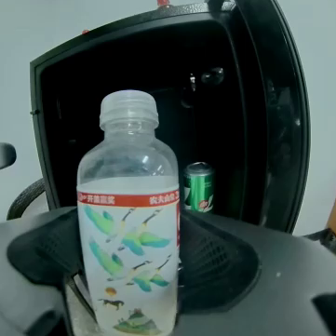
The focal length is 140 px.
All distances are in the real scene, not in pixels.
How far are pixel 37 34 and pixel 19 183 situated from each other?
1015 mm

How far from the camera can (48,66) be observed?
143 millimetres

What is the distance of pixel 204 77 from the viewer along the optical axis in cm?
19.0

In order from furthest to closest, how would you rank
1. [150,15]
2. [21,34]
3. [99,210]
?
1. [21,34]
2. [150,15]
3. [99,210]

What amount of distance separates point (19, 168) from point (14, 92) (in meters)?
0.439

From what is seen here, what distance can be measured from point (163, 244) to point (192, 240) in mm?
18

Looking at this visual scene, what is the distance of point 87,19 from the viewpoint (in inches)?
19.97

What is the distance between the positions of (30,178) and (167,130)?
2.633 ft

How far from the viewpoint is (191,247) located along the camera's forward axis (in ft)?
0.268

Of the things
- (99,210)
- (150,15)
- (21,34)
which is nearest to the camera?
(99,210)

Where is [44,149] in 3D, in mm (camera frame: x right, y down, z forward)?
(-222, -26, 191)

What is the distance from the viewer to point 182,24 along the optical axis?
5.10 inches

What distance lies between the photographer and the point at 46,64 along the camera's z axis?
0.141 m

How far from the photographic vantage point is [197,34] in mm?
145

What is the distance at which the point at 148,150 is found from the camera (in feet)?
0.242

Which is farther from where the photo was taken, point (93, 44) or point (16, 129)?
point (16, 129)

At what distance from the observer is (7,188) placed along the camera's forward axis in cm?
44.1

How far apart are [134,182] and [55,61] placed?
25.5cm

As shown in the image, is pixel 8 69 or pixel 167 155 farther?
pixel 8 69

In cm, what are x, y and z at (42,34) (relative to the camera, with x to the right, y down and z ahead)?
(-82.3, -91.7, 43.7)

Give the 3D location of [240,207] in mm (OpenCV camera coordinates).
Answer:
(105, 59, 202)

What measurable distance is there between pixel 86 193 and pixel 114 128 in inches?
1.59

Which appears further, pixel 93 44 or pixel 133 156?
pixel 93 44
